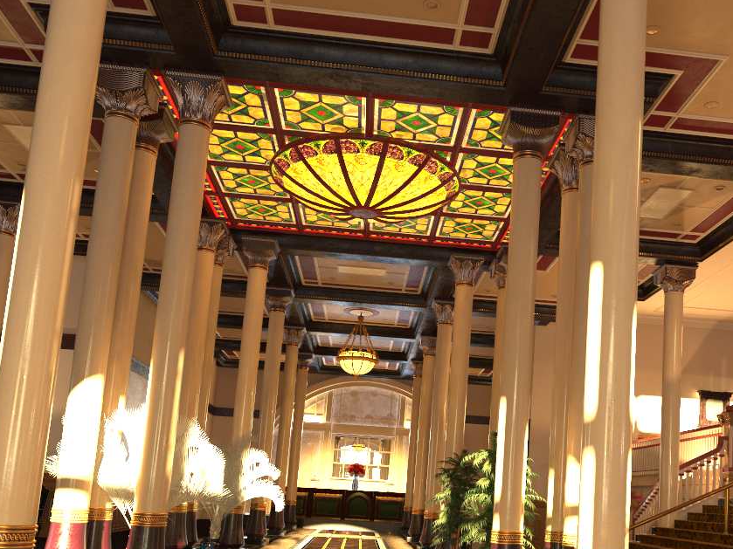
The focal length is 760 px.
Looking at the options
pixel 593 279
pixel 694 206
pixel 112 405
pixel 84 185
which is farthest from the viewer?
pixel 84 185

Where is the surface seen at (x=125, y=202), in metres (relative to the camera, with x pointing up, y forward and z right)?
(0.78, 9.19, -2.72)

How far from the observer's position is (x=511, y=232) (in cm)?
911

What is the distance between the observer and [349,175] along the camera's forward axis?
1140 cm

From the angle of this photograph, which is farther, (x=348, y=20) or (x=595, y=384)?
(x=348, y=20)

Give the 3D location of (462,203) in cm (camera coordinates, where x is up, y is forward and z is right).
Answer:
(118, 1307, 162)

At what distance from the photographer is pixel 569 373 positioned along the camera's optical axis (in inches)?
368

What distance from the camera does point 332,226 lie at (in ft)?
48.2

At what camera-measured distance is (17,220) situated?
14176mm

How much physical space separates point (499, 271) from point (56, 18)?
10.1m

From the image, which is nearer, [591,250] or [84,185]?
[591,250]

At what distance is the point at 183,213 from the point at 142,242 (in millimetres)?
1170

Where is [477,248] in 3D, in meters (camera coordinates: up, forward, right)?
(0.51, 15.05, 2.18)

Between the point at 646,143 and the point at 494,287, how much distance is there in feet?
25.8

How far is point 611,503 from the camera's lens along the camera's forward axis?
15.8 ft

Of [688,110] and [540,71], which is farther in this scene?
[688,110]

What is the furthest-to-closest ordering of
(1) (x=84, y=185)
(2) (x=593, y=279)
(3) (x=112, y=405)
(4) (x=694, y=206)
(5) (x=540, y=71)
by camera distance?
(1) (x=84, y=185)
(4) (x=694, y=206)
(3) (x=112, y=405)
(5) (x=540, y=71)
(2) (x=593, y=279)

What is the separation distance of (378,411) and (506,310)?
21.8m

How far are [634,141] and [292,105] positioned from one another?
5.81 metres

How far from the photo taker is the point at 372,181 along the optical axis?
37.5ft

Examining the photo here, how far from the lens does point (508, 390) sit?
8494mm

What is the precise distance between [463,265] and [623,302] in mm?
9467

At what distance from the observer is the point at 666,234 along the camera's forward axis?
13.6 m
